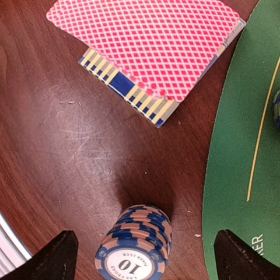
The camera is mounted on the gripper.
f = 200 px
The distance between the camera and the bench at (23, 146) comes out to 14.3cm.
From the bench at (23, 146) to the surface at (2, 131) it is 2.7cm.
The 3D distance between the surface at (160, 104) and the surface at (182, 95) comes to 2.0cm.
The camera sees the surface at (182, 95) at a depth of 9.3cm.
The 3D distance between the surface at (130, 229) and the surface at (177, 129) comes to 7.0cm.
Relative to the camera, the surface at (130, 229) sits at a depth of 10.0cm.
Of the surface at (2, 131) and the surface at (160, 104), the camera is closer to the surface at (160, 104).
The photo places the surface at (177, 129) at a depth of 13.1cm.
